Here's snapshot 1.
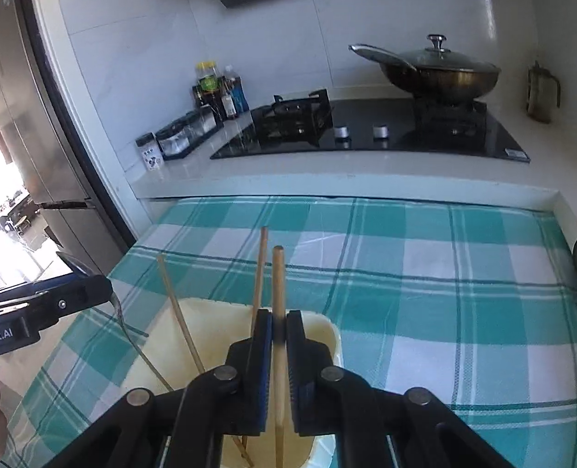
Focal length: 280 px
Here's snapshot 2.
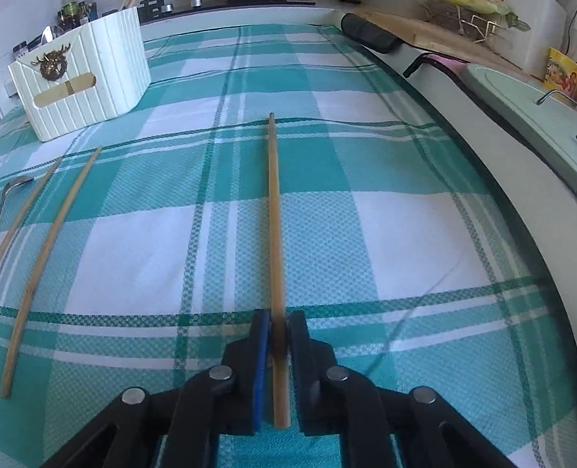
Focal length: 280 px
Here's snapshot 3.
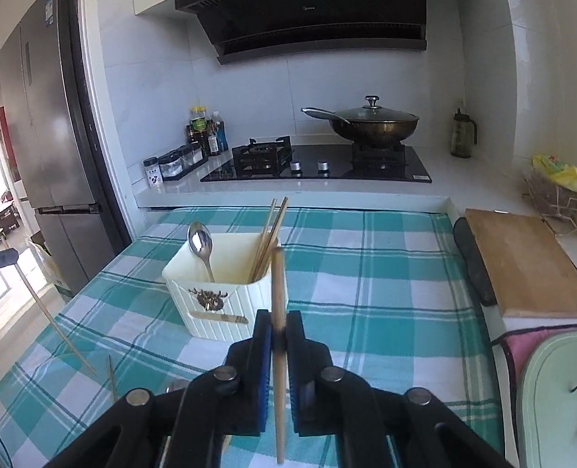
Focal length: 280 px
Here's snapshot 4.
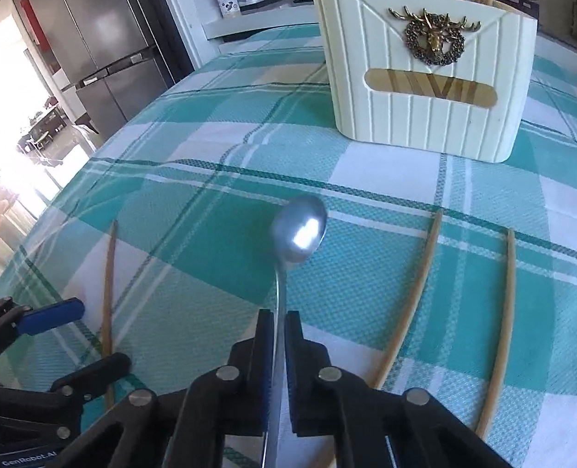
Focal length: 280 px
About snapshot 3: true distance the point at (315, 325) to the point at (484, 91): 97 centimetres
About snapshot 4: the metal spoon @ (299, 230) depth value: 16 centimetres
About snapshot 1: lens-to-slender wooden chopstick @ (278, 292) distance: 13 centimetres
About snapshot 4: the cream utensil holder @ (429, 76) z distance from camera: 15 centimetres
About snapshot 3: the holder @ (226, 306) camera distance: 37 centimetres
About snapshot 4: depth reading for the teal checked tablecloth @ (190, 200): 22 centimetres
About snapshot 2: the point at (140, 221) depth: 16 centimetres
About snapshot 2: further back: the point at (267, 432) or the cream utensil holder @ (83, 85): the cream utensil holder @ (83, 85)
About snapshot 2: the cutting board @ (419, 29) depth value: 30 centimetres
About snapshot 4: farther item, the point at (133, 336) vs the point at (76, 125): the point at (76, 125)
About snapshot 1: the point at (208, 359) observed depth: 23 centimetres
